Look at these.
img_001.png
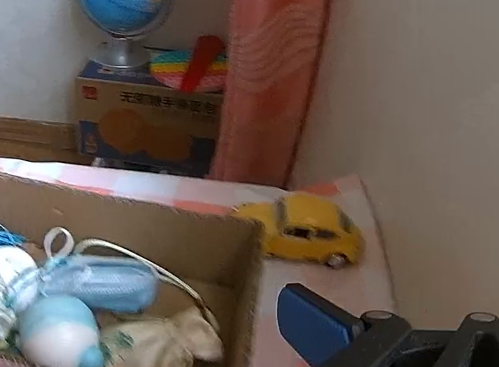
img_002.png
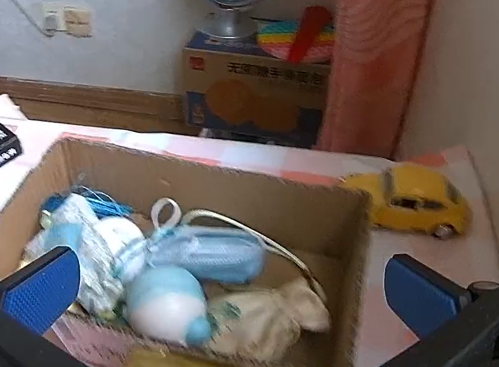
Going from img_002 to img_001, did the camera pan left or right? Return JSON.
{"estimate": "right"}

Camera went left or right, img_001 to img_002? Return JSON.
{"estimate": "left"}

